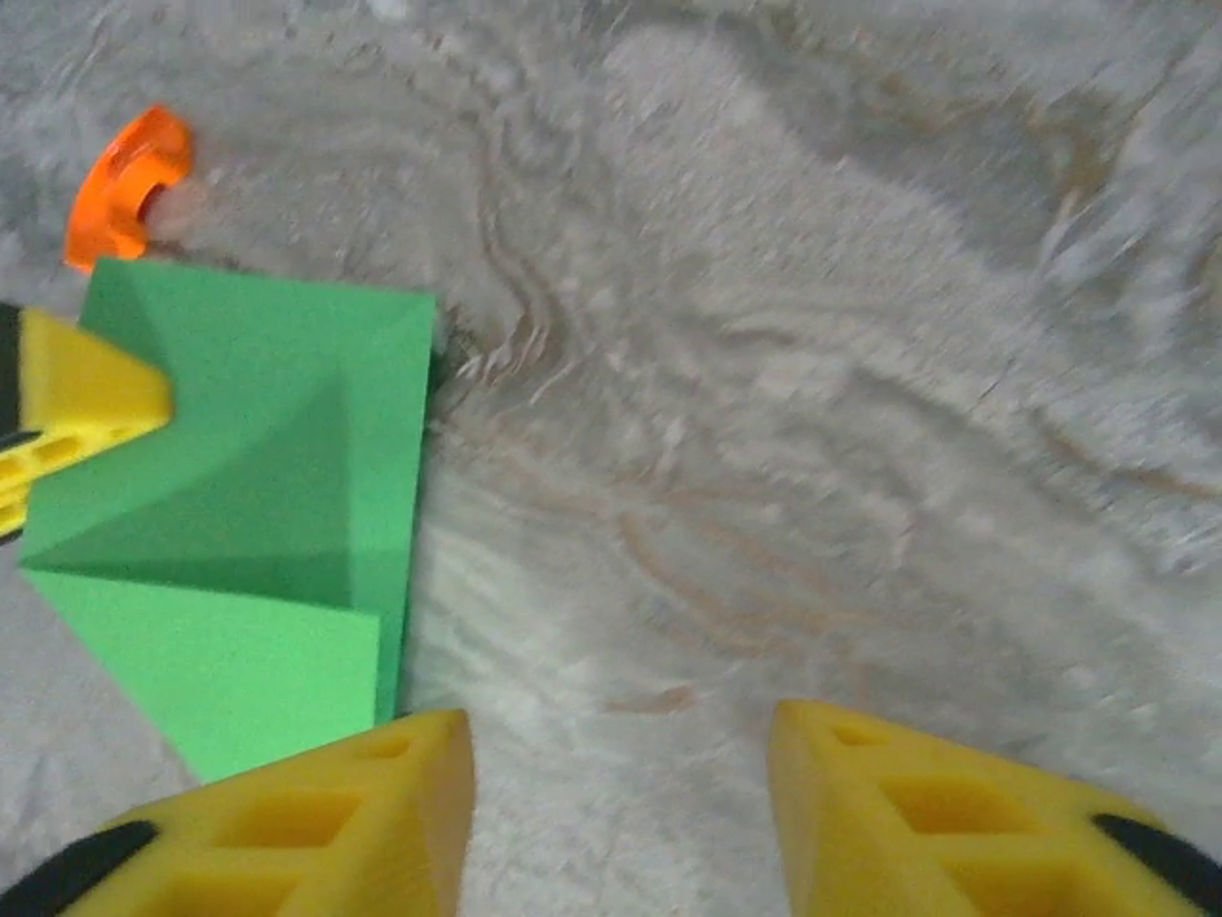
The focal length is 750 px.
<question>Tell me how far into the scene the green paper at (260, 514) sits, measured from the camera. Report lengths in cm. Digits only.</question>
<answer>21.1</answer>
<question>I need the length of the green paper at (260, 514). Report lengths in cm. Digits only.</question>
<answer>14.4</answer>
